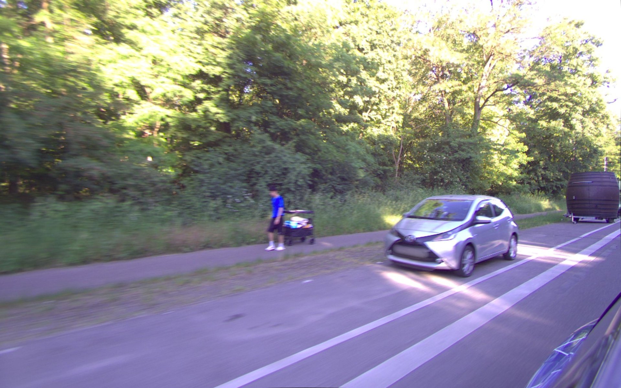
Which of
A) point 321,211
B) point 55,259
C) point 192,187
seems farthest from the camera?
point 321,211

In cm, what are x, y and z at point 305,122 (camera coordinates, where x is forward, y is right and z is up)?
(1281, -5, 260)

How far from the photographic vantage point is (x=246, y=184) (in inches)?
453

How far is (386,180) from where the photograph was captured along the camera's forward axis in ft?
68.4

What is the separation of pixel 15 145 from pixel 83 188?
302 cm

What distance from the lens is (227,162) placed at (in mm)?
12849

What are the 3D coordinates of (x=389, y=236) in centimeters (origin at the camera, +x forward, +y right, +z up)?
(653, 169, -90)

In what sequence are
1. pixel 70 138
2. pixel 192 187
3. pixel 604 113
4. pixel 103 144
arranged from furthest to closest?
pixel 604 113, pixel 192 187, pixel 103 144, pixel 70 138

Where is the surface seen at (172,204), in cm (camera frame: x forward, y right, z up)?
(896, -372, -38)

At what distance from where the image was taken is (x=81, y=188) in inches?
349

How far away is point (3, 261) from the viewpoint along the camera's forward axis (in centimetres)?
602

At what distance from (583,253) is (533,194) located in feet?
93.4

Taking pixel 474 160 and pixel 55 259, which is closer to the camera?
pixel 55 259

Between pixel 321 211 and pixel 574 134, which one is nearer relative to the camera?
pixel 321 211

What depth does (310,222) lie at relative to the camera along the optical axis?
968cm

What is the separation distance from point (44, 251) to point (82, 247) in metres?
0.63

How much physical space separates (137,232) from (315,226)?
5515 millimetres

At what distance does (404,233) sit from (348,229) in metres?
6.01

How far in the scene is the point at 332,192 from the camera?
1382 centimetres

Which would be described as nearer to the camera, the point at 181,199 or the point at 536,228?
the point at 181,199

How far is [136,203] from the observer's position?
9202 mm

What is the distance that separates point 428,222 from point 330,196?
815cm

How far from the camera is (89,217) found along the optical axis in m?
7.74
